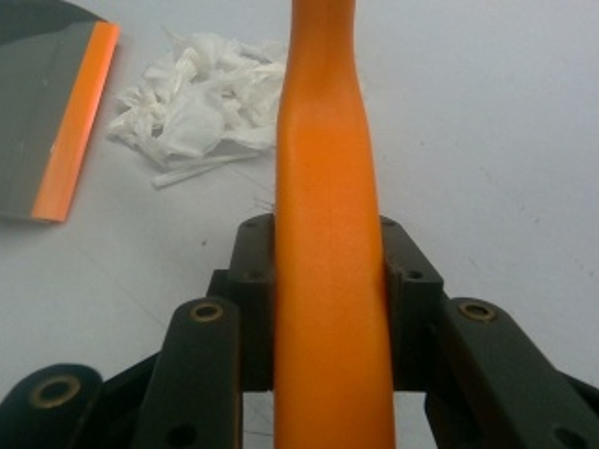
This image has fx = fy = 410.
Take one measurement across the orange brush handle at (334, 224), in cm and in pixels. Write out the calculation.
True span ≈ 2.3 cm
Edge pixels: (277, 224), (379, 224)
Span in the image = 379 - 277 = 102 px
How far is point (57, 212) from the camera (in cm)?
22.7
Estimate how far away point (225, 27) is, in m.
0.322
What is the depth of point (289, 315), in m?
0.081
